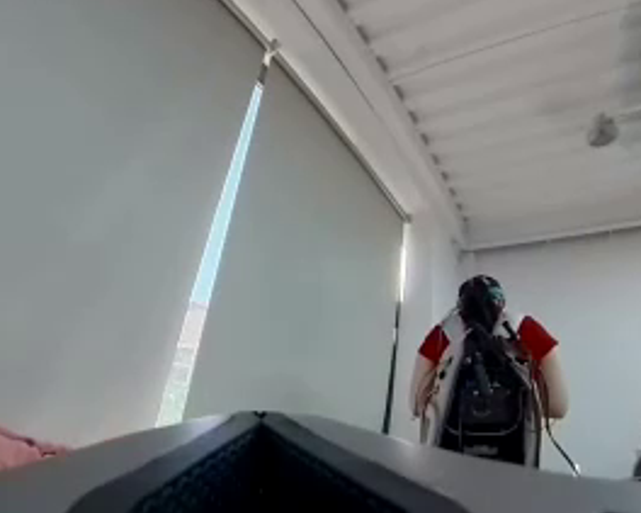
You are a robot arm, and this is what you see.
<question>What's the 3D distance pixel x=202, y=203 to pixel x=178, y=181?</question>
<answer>Somewhere around 0.11 m.</answer>
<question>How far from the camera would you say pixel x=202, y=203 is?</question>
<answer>Looks like 1.16 m.</answer>
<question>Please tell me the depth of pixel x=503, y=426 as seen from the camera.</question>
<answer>That's 0.97 m.</answer>
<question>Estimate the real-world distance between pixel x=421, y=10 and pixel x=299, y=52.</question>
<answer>Somewhere around 0.70 m.</answer>
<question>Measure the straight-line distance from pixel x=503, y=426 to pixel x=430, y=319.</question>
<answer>Somewhere around 1.60 m.</answer>
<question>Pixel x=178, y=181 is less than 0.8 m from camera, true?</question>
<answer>No</answer>
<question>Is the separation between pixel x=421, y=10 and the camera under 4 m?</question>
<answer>Yes</answer>
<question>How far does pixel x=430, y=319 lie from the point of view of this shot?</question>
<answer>It's roughly 2.55 m from the lens.</answer>
